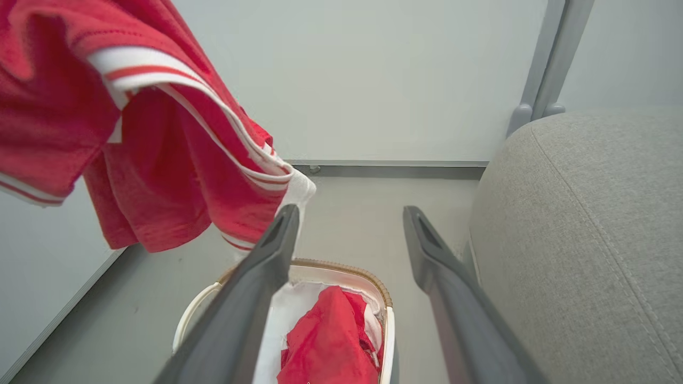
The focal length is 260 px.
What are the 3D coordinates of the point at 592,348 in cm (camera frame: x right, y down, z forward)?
(18.6, 11.6, 18.3)

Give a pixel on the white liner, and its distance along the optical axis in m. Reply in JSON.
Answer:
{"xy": [288, 314], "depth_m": 0.471}

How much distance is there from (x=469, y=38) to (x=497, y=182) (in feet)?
1.105

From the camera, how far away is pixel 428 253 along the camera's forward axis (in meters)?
0.081

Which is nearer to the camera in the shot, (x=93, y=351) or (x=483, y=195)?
(x=483, y=195)

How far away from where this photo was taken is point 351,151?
2.481ft

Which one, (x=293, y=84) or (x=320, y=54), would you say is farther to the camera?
(x=293, y=84)

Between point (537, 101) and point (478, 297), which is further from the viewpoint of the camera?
point (537, 101)

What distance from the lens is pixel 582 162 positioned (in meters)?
0.267

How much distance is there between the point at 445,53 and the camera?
547mm

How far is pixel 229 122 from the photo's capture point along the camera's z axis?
12.5 centimetres

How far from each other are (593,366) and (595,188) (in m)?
0.156

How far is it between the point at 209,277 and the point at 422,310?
19.24 inches

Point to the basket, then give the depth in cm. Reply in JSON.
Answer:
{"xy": [341, 269], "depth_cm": 42.4}

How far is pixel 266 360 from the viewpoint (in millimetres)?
417

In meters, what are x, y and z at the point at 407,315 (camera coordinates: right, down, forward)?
(0.127, 0.237, 0.496)

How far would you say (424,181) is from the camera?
30.59 inches

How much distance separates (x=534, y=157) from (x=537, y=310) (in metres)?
0.179

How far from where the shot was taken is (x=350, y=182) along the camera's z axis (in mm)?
820
